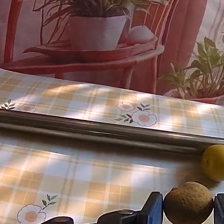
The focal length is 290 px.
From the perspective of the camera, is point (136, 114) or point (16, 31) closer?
point (136, 114)

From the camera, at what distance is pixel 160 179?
0.35 meters

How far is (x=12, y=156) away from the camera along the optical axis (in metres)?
0.36

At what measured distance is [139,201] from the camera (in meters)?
0.32

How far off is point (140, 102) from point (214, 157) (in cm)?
18.5

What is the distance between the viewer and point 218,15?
803 millimetres

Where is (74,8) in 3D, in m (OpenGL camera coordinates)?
(-0.087, 0.219, -0.597)

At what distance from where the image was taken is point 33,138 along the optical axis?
387 millimetres

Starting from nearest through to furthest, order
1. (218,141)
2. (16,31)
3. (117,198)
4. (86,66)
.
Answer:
(117,198)
(218,141)
(16,31)
(86,66)

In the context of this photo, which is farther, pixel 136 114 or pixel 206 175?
pixel 136 114

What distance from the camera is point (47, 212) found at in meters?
0.30

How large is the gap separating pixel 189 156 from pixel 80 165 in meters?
0.15

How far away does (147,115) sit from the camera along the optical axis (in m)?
0.46

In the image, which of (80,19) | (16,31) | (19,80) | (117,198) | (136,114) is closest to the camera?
(117,198)

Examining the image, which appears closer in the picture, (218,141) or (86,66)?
(218,141)

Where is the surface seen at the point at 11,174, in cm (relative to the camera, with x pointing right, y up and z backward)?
(-12.4, -7.1, -33.4)

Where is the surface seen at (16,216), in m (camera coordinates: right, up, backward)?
(-0.107, -0.107, -0.288)

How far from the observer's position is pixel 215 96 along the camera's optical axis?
101.3cm

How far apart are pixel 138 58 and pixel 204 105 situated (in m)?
0.30

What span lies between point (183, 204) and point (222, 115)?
0.39 m

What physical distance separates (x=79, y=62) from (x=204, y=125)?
350 mm

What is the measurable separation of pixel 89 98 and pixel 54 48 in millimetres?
217

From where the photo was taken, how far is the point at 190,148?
37.5 cm
